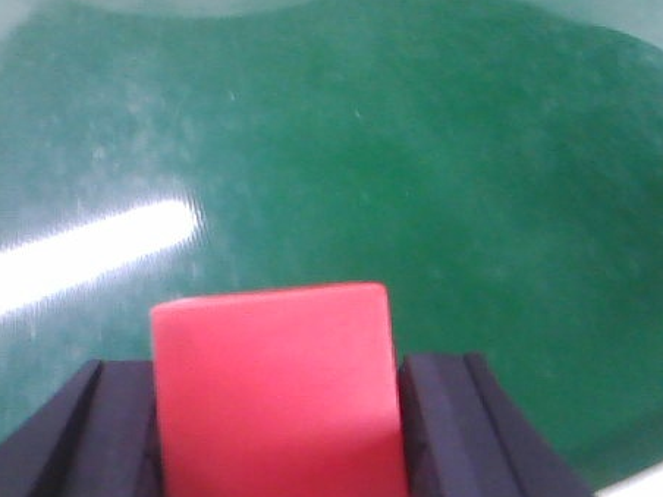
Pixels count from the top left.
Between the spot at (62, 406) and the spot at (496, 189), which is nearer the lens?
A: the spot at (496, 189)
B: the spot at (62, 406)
B
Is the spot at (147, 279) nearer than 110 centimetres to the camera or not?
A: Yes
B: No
A
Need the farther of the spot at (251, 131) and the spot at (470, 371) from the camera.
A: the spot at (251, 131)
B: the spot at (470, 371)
A
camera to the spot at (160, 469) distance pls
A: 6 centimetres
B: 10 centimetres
B
